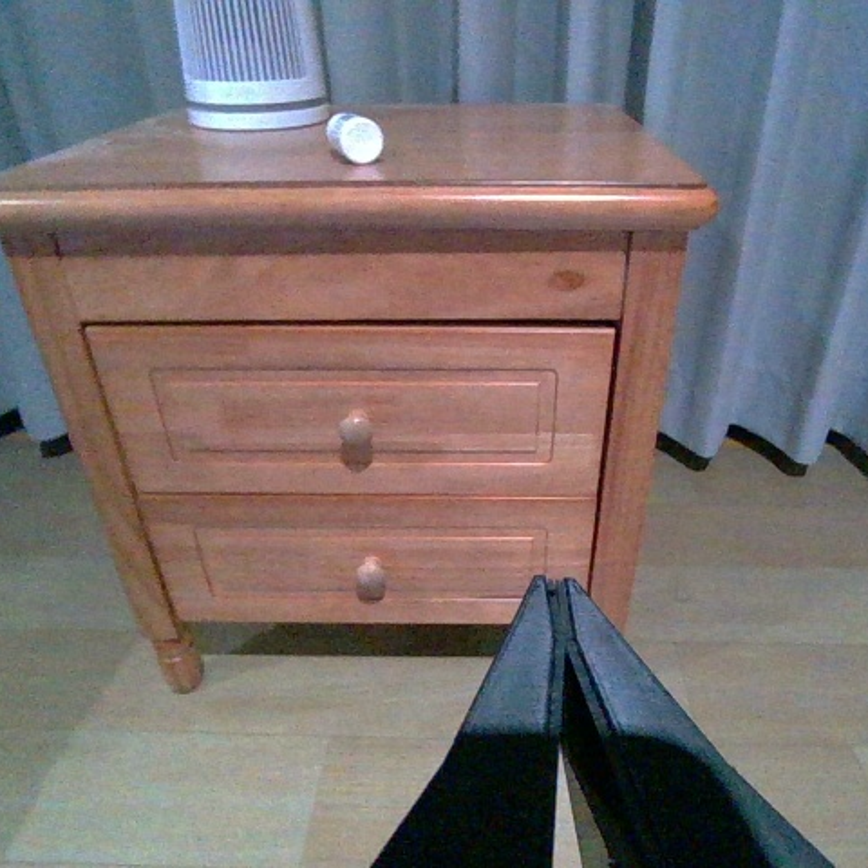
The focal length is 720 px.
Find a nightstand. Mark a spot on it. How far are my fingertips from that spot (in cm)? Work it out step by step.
Where the fingertips would meet: pixel (547, 604), depth ~ 10.0 cm
Nightstand: pixel (358, 393), depth ~ 53.6 cm
Ahead = object depth - fingertip depth = 53.6 - 10.0 = 43.6 cm
Right of the fingertips ~ -10.6 cm
Down from the fingertips ~ -5.9 cm
Distance = sqrt(ahead**2 + right**2 + down**2) = sqrt(43.6**2 + (-10.6)**2 + (-5.9)**2) = 45.3 cm
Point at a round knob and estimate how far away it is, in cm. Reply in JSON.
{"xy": [371, 574], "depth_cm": 62.5}
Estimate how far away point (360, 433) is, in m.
0.552
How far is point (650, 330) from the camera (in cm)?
50.5
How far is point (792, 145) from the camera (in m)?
0.822
